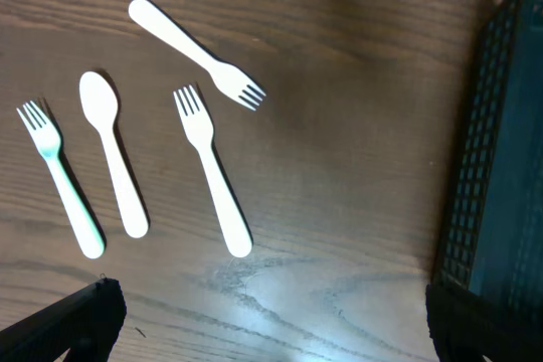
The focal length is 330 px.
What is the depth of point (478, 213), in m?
0.23
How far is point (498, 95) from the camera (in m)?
0.23
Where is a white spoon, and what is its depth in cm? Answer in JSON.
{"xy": [100, 102], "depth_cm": 31.1}
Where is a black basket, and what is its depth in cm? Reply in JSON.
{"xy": [513, 256], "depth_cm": 27.7}
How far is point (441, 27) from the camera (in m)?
0.29
